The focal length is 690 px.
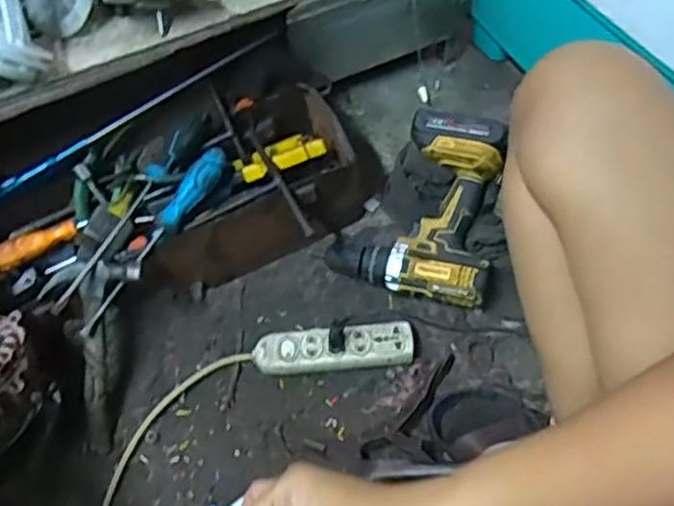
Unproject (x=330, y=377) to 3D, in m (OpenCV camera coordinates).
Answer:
(-0.008, 0.141, 0.778)

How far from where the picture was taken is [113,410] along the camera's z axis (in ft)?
2.506

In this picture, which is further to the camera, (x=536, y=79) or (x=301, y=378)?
(x=301, y=378)

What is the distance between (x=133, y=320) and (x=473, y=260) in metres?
0.398

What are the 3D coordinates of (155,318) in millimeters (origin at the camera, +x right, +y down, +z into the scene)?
(-212, 77, 801)

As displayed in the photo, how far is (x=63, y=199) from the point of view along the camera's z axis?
33.69 inches

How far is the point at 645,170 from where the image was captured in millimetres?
487

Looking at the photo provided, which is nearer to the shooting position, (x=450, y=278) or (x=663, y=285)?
(x=663, y=285)

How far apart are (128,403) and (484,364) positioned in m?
0.407

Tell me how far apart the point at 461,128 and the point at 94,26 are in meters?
0.484

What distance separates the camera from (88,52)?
2.793 ft

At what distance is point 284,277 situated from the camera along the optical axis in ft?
2.824

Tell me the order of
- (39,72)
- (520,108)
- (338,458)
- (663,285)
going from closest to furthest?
(663,285), (520,108), (338,458), (39,72)

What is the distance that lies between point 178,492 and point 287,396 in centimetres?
15.1

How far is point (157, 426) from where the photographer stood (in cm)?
76.0

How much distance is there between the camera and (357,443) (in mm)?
744

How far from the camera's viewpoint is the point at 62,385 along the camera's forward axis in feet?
2.486

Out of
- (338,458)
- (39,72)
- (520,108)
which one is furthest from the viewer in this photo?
(39,72)

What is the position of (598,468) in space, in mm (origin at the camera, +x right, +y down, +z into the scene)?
(129, 106, 339)

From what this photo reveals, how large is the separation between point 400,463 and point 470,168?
0.345 m

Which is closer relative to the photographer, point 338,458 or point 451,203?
point 338,458

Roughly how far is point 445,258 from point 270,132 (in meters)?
0.289

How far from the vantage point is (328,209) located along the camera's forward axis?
0.855 m
